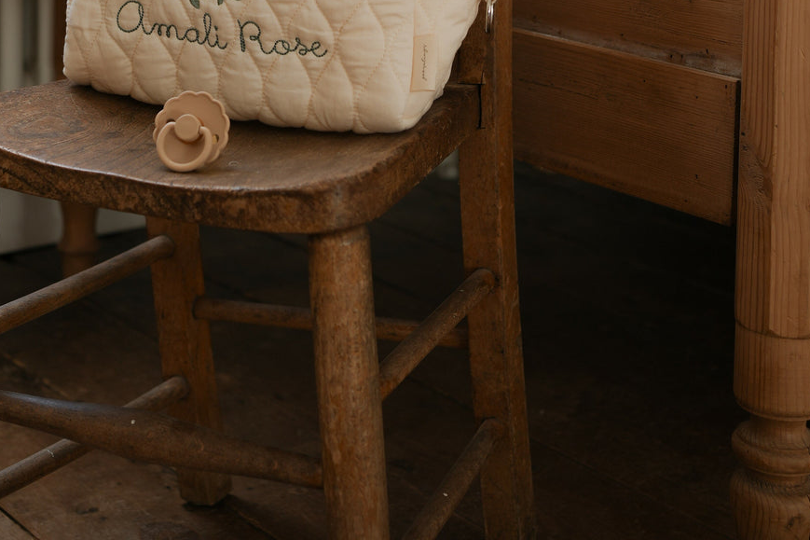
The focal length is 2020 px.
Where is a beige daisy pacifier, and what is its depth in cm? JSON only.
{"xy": [191, 131], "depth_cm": 111.2}
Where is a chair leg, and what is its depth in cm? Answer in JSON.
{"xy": [499, 339], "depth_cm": 131.6}
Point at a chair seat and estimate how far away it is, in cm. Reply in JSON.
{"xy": [214, 193], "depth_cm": 108.6}
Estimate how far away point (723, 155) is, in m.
1.26
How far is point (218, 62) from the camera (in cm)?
118.5
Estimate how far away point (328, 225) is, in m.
1.08
